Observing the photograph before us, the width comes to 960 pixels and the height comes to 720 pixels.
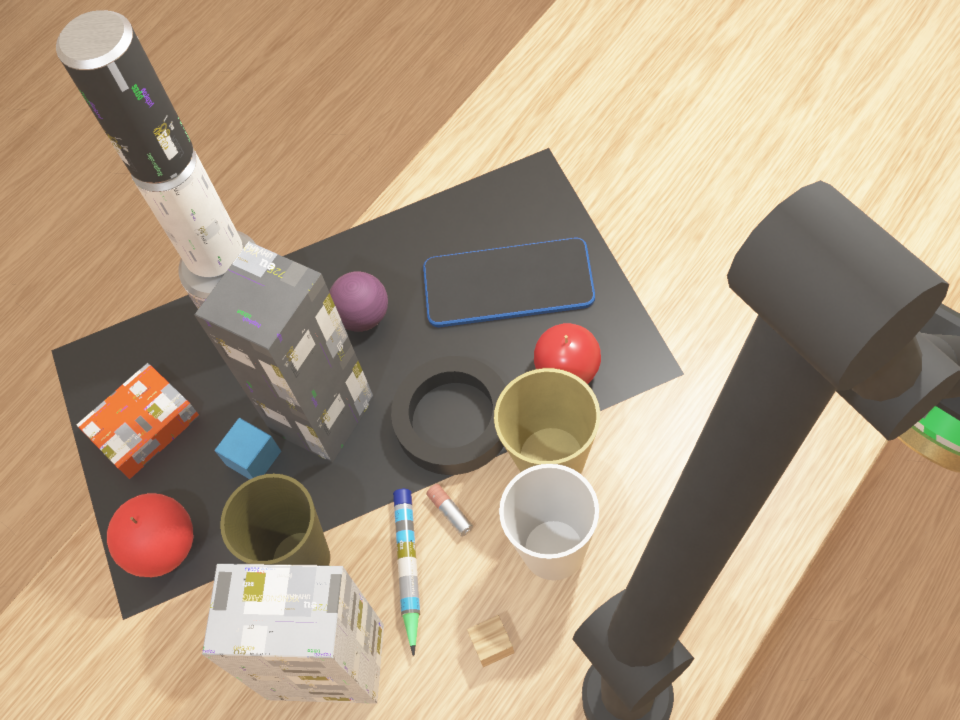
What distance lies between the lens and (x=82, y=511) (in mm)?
1885

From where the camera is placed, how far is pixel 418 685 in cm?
88.7

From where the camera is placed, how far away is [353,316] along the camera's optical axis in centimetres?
100.6

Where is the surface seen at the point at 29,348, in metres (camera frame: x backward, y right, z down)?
(-2.053, -0.849, -0.022)

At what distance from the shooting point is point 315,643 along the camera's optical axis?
741mm

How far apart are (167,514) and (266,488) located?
0.328 ft

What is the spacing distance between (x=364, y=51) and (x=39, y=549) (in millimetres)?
1196

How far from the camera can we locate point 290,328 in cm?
81.2

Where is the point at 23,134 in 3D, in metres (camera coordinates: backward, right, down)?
(-2.305, -0.966, -0.477)

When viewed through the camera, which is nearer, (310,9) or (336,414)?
(336,414)

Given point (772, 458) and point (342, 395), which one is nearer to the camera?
point (772, 458)

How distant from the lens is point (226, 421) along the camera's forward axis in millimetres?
1017

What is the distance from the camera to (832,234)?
387 millimetres

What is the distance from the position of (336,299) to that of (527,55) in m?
0.380

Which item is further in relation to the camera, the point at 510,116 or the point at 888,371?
the point at 510,116

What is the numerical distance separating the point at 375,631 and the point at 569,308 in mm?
352

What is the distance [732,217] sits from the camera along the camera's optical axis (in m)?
1.067
